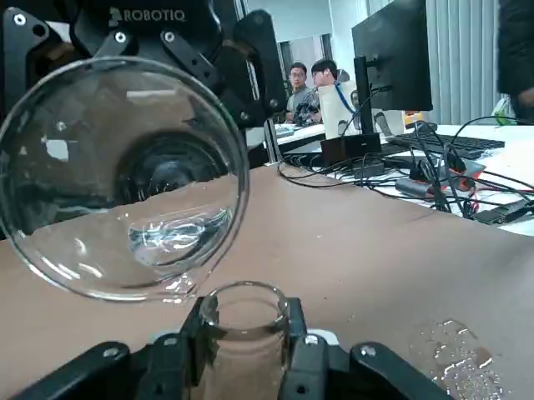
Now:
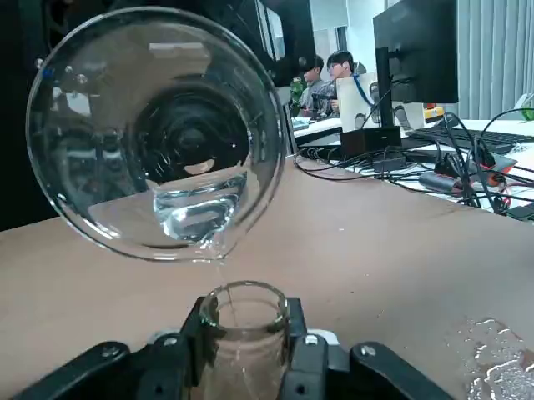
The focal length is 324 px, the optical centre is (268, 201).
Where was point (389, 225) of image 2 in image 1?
[364, 231]
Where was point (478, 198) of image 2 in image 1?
[448, 203]
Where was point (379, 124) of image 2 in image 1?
[359, 131]
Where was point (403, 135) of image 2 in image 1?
[383, 141]
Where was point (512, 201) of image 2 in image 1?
[480, 205]
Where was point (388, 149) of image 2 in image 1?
[367, 156]
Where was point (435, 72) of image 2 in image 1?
[410, 81]
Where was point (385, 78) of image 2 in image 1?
[364, 87]
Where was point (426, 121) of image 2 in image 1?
[406, 127]
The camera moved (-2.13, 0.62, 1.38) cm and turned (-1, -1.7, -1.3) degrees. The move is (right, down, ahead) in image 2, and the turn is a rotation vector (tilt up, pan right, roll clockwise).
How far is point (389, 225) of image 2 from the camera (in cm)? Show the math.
In image 1: (364, 231)
Lens distortion: small
Corrected for the turn = (364, 231) rotated by (1, 1.7, 1.3) degrees = (374, 228)
Shift in x = 374 - 389 = -15 px
Pixels from centre = 374 - 268 = 106 px
Depth = (focal length * move right - pixels from centre * move ahead) / shift = (324 * (-2.13) - 106 * 1.38) / (-15) = (-690.12 - 146.28) / (-15) = -836.4 / (-15) = 55.8 cm
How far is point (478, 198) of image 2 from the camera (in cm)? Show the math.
In image 1: (448, 203)
Lens distortion: small
Corrected for the turn = (448, 203) rotated by (1, 1.7, 1.3) degrees = (461, 202)
Shift in x = 461 - 478 = -17 px
Pixels from centre = 461 - 268 = 193 px
Depth = (focal length * move right - pixels from centre * move ahead) / shift = (324 * (-2.13) - 193 * 1.38) / (-17) = (-690.12 - 266.34) / (-17) = -956.46 / (-17) = 56.3 cm
